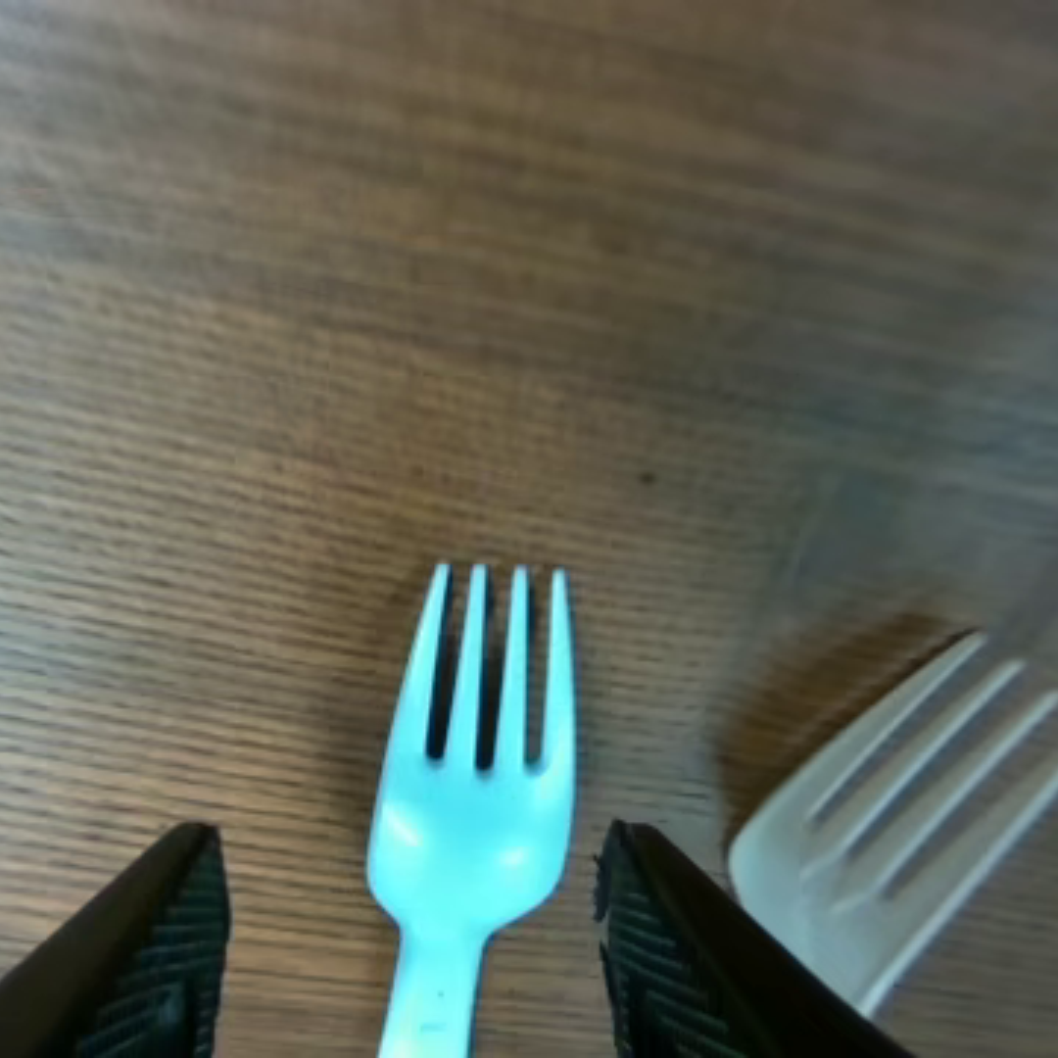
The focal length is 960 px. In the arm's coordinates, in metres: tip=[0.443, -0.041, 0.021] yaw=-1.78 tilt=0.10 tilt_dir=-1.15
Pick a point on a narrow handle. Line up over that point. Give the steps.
Narrow handle: pixel (439, 959)
Where the gripper would land: (401, 729)
Offset right in the picture ~ 0.005 m
Offset up in the picture ~ -0.039 m
Picture right, in the arm's axes = (cos(yaw), sin(yaw)) = (cos(-1.78), sin(-1.78)) = (-0.208, -0.978)
Picture up, in the arm's axes = (-sin(yaw), cos(yaw)) = (0.978, -0.208)
Move = offset right * picture right + offset up * picture up = 0.005 * (-0.208, -0.978) + (-0.039) * (0.978, -0.208) = (-0.039, 0.003) m
Goal = tip + move = (0.443, -0.041) + (-0.039, 0.003) = (0.404, -0.038) m
Distance to move = sqrt((-0.039)**2 + 0.003**2) = 0.039 m
Lined up before moving (within 0.02 m)? 0.039 >= 0.02, so no
